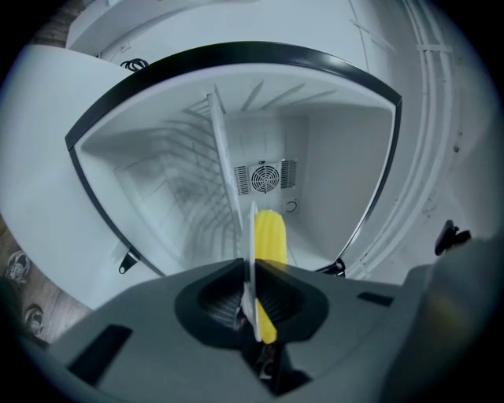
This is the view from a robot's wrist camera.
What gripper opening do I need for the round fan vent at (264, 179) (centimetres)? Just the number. 8.1
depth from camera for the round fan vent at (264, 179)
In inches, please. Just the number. 13.1
